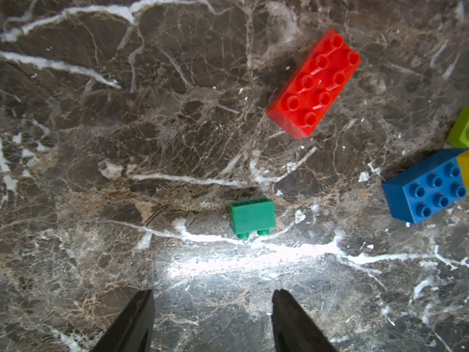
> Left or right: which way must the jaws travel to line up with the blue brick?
right
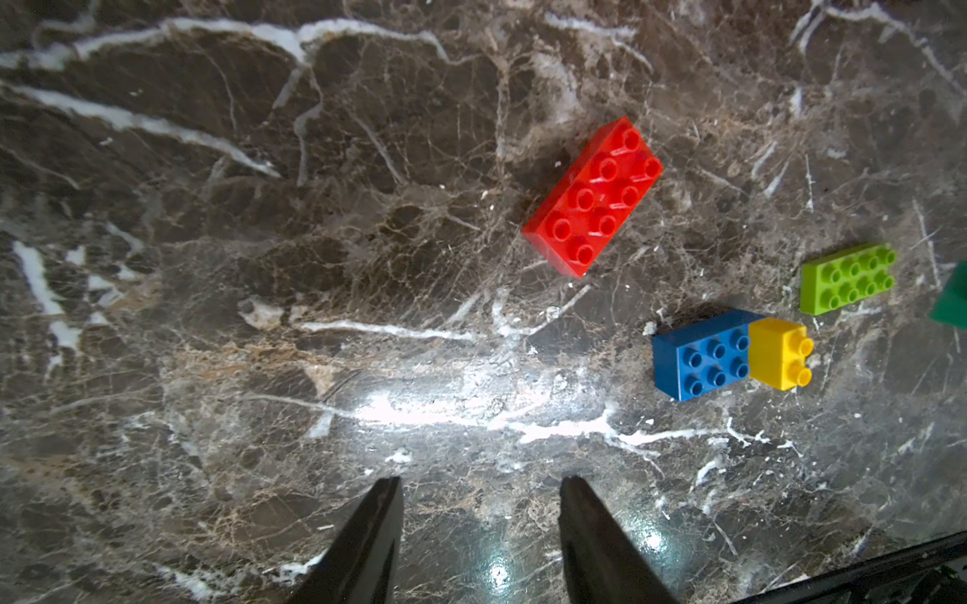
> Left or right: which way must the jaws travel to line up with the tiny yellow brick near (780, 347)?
right
